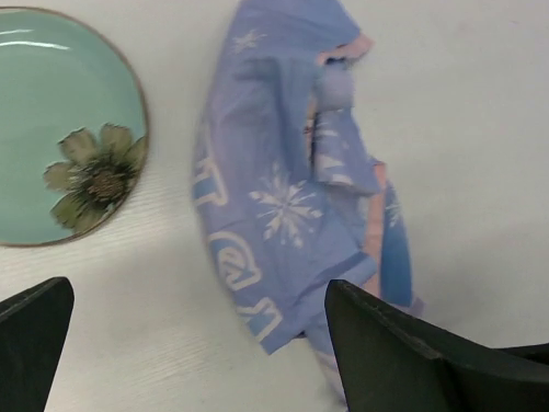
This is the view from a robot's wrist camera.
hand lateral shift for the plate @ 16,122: left: 16 centimeters
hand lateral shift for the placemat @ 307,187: right: 9 centimeters
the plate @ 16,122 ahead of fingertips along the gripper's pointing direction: 22 centimeters
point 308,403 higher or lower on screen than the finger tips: lower
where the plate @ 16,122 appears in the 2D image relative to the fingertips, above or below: above
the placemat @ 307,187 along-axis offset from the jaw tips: 21 centimeters
